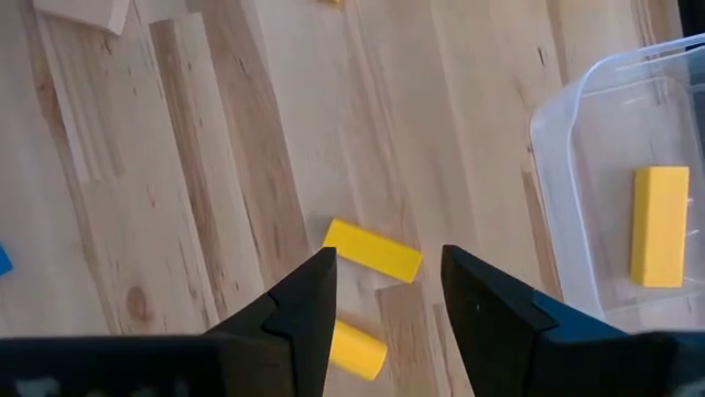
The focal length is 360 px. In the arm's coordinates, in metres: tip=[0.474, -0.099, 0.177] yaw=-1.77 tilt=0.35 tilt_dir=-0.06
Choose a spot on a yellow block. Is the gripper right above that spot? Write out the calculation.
Yellow block: at (661, 225)
Where the gripper would land: (383, 220)
Offset right in the image: about 0.205 m
Offset up in the image: about -0.001 m
Image right, in the arm's axes = (cos(yaw), sin(yaw)) = (cos(-1.77), sin(-1.77)) = (-0.198, -0.980)
Image up, in the arm's axes = (-sin(yaw), cos(yaw)) = (0.980, -0.198)
Move = offset right * image right + offset up * image up = 0.205 * (-0.198, -0.980) + (-0.001) * (0.980, -0.198) = (-0.042, -0.201) m
New position = tip + move = (0.474, -0.099) + (-0.042, -0.201) = (0.432, -0.300) m
Distance to move = sqrt((-0.042)^2 + (-0.201)^2) = 0.205 m
Lined up (within 0.02 m)? 0.205 >= 0.02, so no
